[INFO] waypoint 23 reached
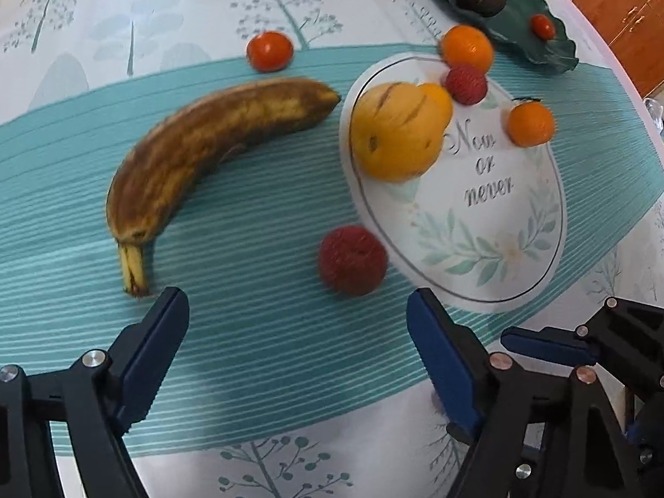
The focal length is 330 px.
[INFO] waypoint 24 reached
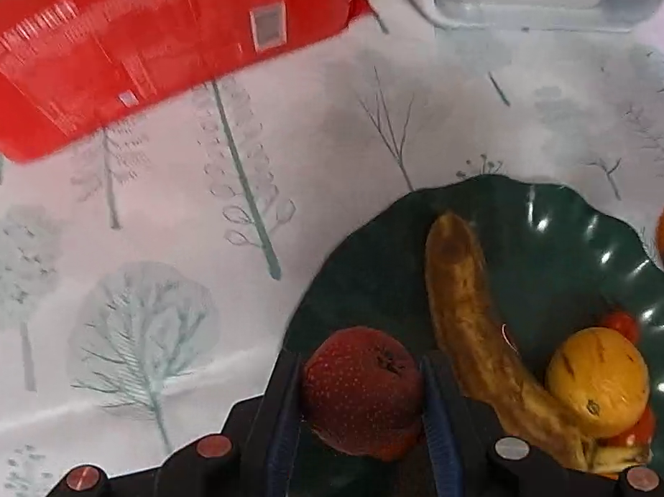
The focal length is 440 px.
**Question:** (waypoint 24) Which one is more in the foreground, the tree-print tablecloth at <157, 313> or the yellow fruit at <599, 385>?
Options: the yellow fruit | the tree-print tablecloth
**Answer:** the yellow fruit

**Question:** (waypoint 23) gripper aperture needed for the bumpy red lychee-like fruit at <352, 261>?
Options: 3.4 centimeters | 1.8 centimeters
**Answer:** 3.4 centimeters

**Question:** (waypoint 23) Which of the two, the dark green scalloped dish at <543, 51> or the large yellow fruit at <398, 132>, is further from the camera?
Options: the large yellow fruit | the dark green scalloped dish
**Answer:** the dark green scalloped dish

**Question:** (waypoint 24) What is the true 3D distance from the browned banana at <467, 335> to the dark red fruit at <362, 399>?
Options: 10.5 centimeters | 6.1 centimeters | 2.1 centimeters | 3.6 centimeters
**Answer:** 10.5 centimeters

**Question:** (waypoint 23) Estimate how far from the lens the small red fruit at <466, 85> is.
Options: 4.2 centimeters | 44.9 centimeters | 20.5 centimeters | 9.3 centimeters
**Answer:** 20.5 centimeters

